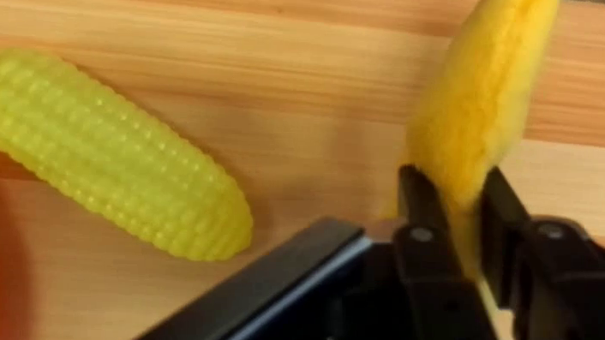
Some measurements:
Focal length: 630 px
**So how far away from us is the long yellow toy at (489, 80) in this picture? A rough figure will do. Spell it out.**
six inches

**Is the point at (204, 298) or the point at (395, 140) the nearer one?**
the point at (204, 298)

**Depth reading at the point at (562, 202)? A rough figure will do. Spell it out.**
eight inches

